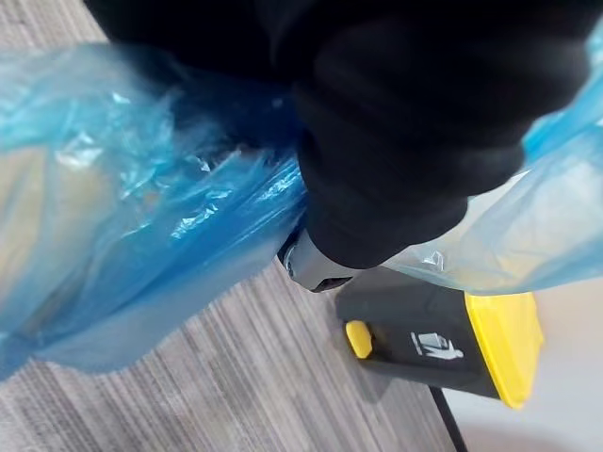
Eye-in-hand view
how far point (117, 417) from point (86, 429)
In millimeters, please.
~44 millimeters
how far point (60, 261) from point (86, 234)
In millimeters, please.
~12 millimeters
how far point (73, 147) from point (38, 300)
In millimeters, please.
~57 millimeters
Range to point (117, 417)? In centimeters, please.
It's 48.4 centimeters away.
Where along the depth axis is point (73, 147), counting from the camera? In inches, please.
3.3 inches or so.
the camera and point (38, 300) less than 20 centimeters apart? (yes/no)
yes
